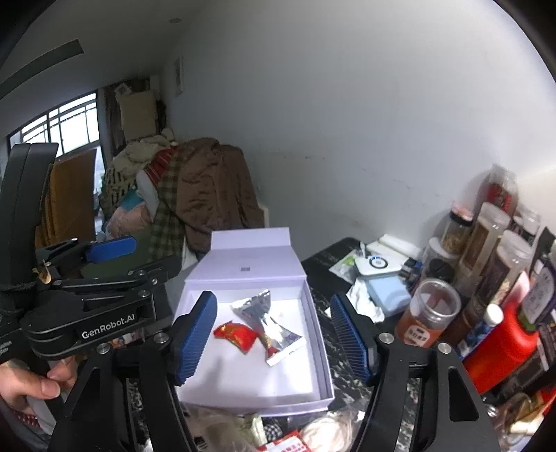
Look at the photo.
For the silver foil packet at column 268, row 318 and the point at column 229, row 105, which is farther from the camera? -> point at column 229, row 105
Please tell me the depth of the red snack packet at column 235, row 334 as seen from the camera. In inches, please. -> 11.6
From the camera, how far is the point at column 260, row 164, in inches? -> 34.2
In three-dimensional space, how far apart are the red snack packet at column 235, row 334 and the point at column 170, row 101, in inches? -> 97.5
Need depth of the point at column 170, row 101 from the camera. In inches, please. -> 70.9
Estimate how far from the lens the point at column 121, row 126 is. In inches, please. -> 80.9
the depth at the point at column 103, row 281, in inches? -> 3.8
